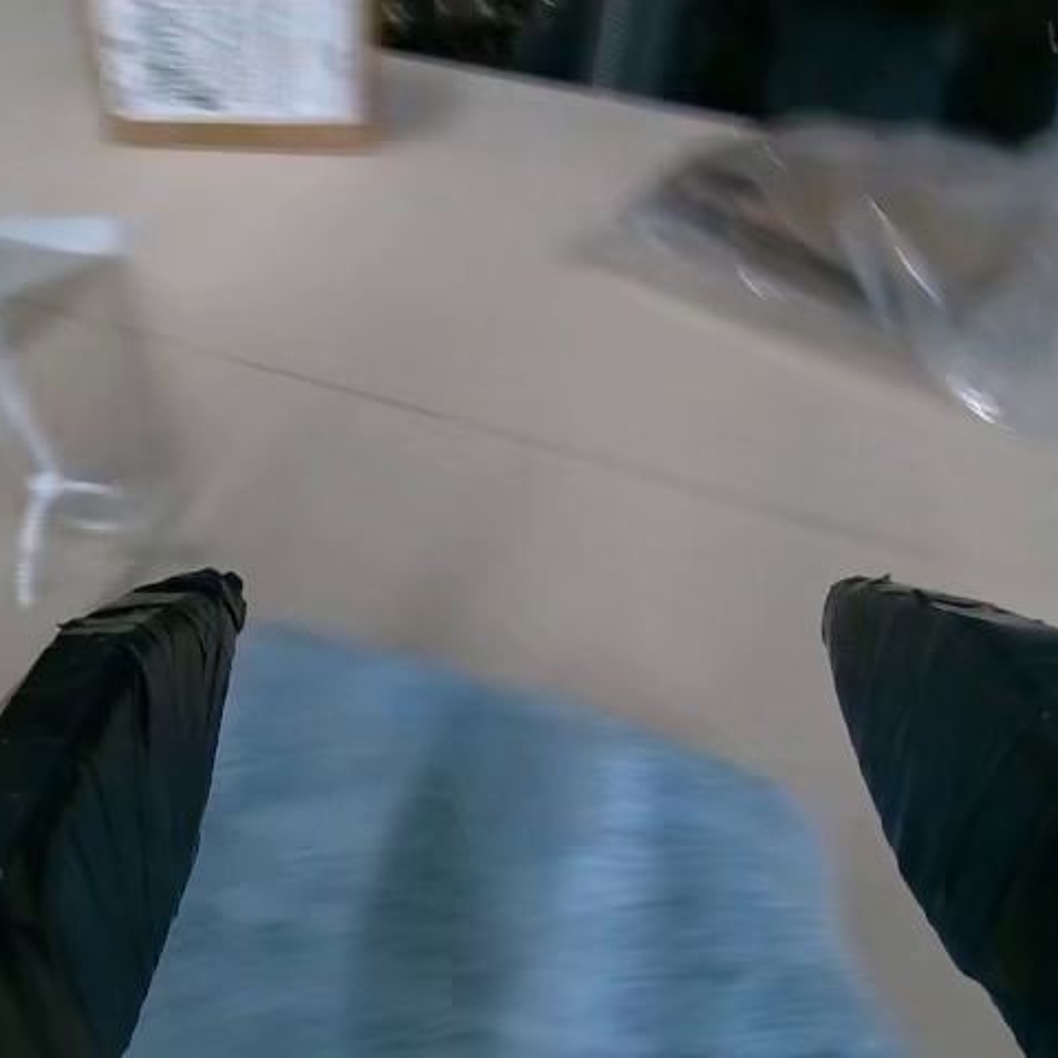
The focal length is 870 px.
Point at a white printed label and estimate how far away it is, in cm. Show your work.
Location: (184, 60)
Endpoints: (102, 61), (360, 61)
Size in pixels = 360 - 102 = 258 px
True size: about 12.8 cm
Depth = focal length * true size / size in pixels = 870 * 12.8 / 258 = 43.2 cm
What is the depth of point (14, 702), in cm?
6.6
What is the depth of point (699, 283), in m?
0.41
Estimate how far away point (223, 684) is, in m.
0.10
